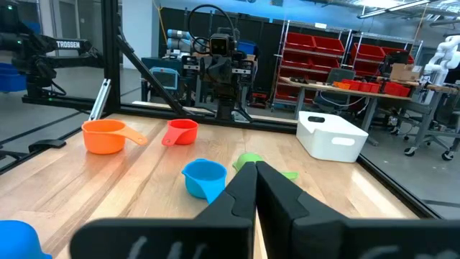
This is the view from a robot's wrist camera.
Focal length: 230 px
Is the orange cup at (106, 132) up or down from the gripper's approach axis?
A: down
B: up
A
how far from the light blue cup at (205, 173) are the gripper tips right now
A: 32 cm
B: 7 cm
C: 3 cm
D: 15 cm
A
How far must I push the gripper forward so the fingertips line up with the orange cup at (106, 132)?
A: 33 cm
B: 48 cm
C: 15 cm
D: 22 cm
A
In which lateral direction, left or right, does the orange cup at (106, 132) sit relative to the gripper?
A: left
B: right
A
